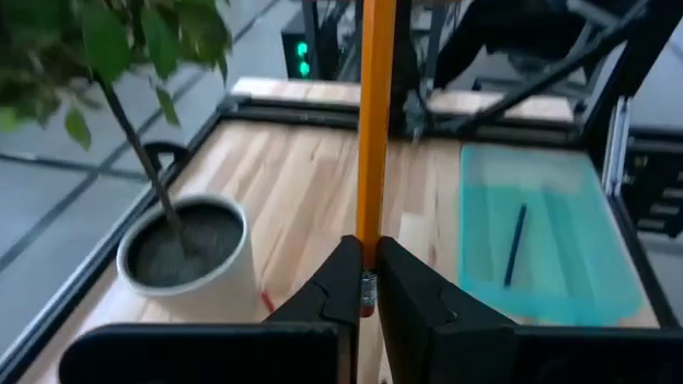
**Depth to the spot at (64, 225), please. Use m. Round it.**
1.81 m.

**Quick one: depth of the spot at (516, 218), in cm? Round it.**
54 cm.

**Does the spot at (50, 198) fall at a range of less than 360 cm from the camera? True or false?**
True.

